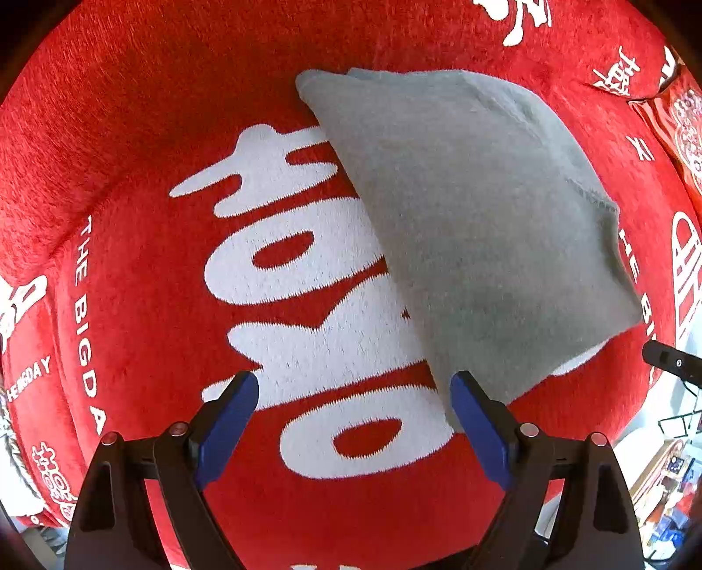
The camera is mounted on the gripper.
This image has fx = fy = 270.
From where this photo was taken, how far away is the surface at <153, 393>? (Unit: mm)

173

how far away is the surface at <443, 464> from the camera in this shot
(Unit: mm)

159

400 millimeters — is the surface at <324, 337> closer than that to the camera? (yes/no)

yes

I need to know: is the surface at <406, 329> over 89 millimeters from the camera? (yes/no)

yes

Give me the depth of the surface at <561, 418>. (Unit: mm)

163

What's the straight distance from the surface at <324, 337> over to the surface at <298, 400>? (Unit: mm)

46

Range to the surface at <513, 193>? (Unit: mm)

153

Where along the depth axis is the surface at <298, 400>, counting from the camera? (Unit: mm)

169

